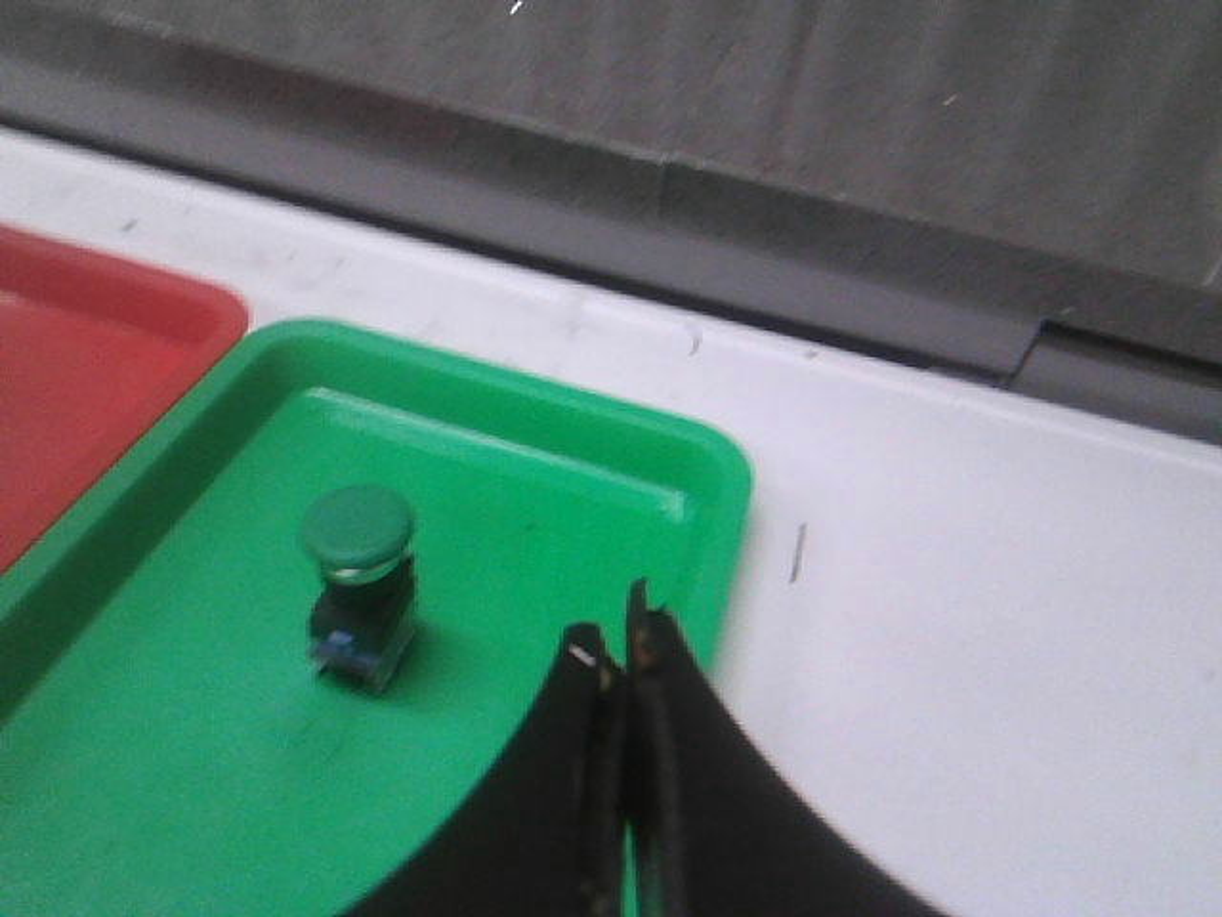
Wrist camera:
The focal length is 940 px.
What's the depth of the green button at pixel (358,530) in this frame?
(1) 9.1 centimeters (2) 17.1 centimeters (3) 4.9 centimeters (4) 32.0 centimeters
4
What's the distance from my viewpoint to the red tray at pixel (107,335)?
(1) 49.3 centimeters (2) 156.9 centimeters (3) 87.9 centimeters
1
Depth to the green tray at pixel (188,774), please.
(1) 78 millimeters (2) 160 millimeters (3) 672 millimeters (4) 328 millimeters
4
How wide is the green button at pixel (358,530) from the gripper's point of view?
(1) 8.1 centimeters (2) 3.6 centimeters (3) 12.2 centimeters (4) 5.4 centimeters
2
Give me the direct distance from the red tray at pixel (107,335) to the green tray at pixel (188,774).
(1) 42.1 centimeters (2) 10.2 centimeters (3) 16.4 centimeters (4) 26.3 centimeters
4
